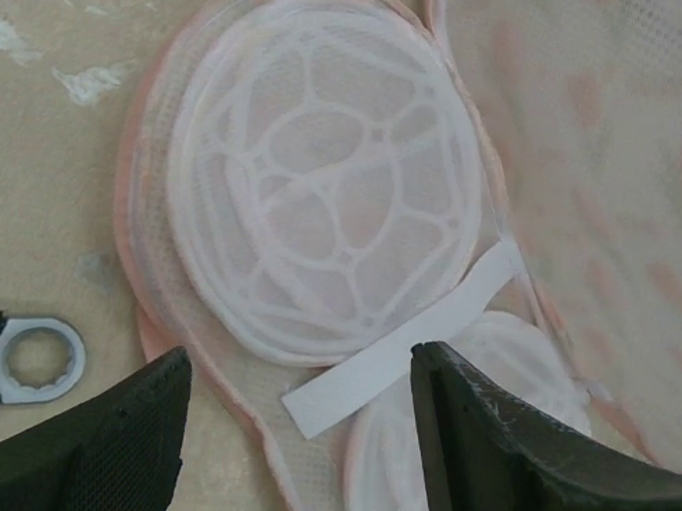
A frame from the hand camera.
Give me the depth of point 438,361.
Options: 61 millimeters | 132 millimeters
132 millimeters
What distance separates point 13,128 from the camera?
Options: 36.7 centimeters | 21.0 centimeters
21.0 centimeters
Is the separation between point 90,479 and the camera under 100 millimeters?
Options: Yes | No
Yes
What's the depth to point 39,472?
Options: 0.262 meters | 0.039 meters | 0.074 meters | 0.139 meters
0.074 meters
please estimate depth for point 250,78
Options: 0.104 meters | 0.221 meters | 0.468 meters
0.221 meters
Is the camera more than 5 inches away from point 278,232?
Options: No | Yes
Yes
